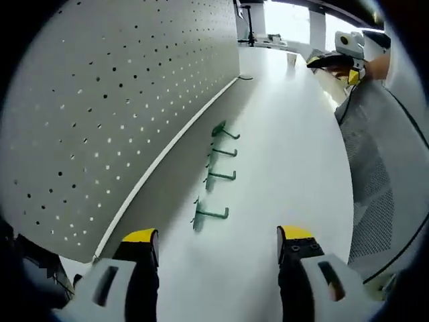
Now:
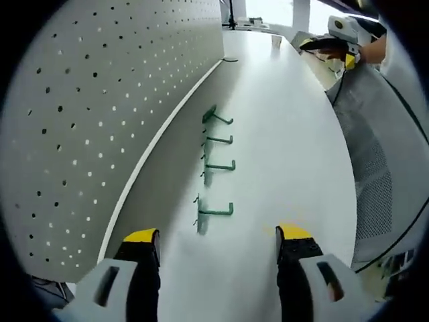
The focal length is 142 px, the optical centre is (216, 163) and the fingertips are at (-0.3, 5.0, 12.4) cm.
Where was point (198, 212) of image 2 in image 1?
[196, 211]
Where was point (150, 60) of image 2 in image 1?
[168, 76]
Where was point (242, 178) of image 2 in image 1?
[243, 186]
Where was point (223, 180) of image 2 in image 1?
[224, 187]
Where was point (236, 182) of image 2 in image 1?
[236, 189]
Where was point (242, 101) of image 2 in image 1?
[251, 118]
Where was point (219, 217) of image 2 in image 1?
[215, 219]
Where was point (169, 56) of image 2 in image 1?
[186, 72]
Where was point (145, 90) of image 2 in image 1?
[161, 102]
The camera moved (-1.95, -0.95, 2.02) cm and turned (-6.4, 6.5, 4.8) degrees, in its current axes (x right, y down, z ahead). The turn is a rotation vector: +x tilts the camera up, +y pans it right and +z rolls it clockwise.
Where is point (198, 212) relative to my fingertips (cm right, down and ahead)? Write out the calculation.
Match in image 1: (196, 211)
Lens distortion: too large to triangulate
Depth ~ 16.0 cm
Right of the camera ~ -2.1 cm
Down from the camera ~ 5.7 cm
Offset = (right, down, depth) - fingertips = (-2.1, 5.7, 16.0) - (-0.3, 5.0, 12.4) = (-1.8, 0.7, 3.6) cm
Between the fingers? no
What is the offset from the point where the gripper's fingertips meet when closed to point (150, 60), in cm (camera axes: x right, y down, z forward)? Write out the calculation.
Match in image 1: (168, 76)
Lens distortion: too large to triangulate
Depth ~ 15.0 cm
Right of the camera ~ -9.7 cm
Down from the camera ~ -15.0 cm
Offset = (right, down, depth) - fingertips = (-9.7, -15.0, 15.0) - (-0.3, 5.0, 12.4) = (-9.4, -20.0, 2.6) cm
Between the fingers? no
